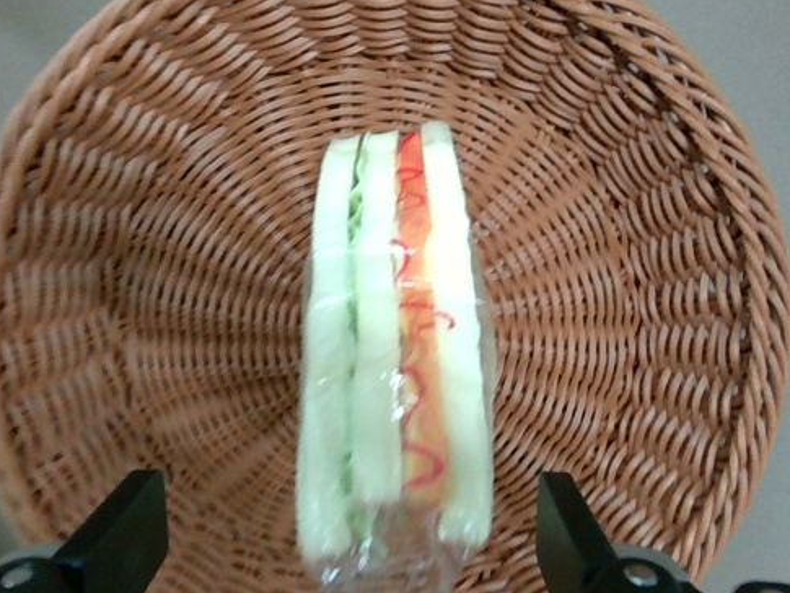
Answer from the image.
Prompt: How is the sandwich positioned relative to the gripper's fingertips? Answer with x, y, z in m, where the camera axes are x right, y down, z forward.
Response: 0.010, -0.033, 0.005

